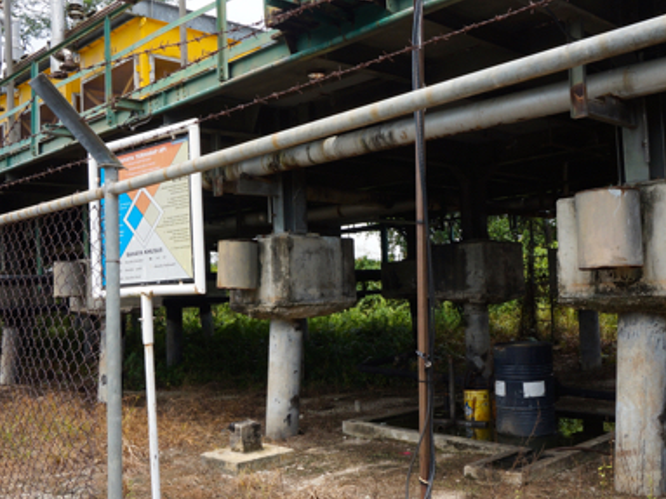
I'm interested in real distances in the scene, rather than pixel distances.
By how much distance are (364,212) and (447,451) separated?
640 centimetres

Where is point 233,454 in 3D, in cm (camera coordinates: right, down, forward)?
(-106, 220, 788)

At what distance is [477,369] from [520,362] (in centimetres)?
271

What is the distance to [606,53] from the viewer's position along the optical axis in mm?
1846

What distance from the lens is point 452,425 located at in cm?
912

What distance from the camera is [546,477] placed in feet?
21.8

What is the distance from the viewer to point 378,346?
17.1m

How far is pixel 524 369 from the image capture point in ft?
27.2

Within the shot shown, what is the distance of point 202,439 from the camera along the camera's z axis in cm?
925

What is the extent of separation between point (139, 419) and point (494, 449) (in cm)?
493

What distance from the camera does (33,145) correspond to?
11.0m

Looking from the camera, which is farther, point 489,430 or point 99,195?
point 489,430

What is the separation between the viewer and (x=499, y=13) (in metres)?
6.38

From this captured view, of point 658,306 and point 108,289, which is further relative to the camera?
point 658,306

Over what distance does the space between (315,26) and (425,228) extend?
246cm

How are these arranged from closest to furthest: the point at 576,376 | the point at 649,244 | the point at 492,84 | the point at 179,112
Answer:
the point at 492,84 → the point at 649,244 → the point at 179,112 → the point at 576,376

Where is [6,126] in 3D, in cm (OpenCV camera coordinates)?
(-609, -229, 1402)

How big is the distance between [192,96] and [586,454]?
5683mm

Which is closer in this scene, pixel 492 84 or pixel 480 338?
pixel 492 84

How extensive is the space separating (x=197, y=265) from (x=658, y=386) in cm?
383

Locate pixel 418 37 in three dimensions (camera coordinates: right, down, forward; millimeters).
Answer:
(613, -1520, 5334)

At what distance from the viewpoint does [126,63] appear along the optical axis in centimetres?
1293

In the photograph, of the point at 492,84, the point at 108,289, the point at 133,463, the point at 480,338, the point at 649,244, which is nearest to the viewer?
the point at 492,84
